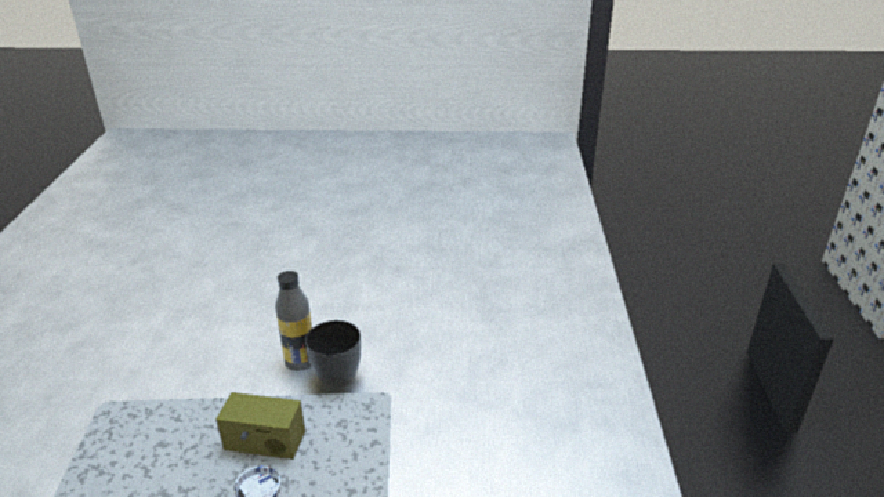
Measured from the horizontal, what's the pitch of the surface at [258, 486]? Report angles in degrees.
0
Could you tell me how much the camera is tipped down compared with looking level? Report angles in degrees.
33
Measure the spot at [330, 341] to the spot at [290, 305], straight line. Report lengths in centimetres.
10
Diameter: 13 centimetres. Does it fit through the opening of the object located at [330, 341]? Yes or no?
no
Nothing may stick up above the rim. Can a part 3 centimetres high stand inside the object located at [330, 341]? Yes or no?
yes
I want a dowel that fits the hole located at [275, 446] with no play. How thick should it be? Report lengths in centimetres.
3
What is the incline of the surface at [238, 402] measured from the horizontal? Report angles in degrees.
0
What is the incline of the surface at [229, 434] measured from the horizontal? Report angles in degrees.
90
